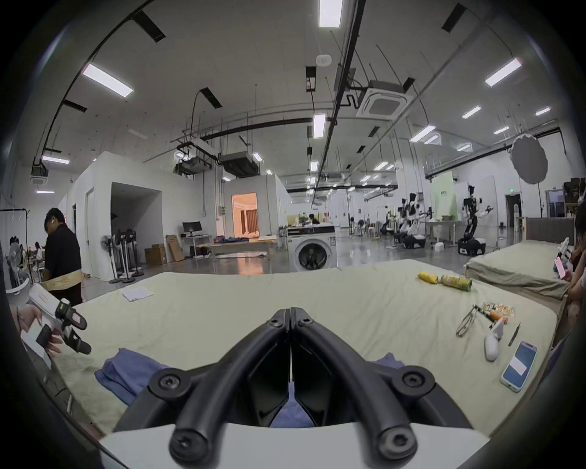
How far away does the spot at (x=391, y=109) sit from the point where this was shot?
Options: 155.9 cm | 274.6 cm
274.6 cm
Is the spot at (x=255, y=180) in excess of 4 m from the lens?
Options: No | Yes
Yes
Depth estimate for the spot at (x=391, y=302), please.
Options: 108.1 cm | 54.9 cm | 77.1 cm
54.9 cm
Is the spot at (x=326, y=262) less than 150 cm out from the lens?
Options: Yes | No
No
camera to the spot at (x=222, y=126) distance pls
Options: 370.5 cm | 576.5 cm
576.5 cm
